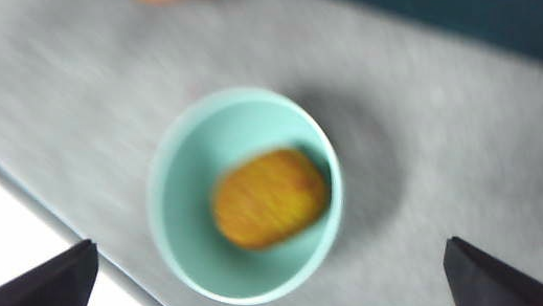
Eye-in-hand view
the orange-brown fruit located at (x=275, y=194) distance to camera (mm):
271
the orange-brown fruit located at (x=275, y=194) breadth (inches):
2.7
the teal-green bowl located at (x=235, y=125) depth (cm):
30.1
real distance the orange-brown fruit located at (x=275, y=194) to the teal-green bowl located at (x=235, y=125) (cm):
5.7
